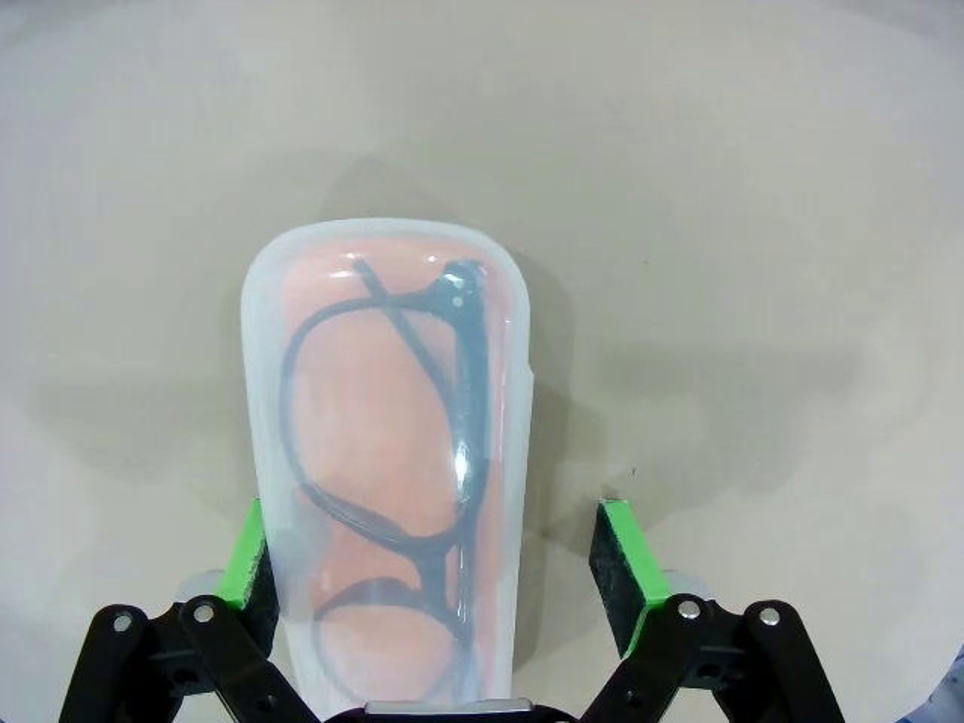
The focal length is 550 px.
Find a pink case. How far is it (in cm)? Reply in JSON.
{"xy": [384, 392], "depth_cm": 11.5}
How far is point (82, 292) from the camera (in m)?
0.129
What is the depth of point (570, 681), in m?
0.167
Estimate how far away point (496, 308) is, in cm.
11.6
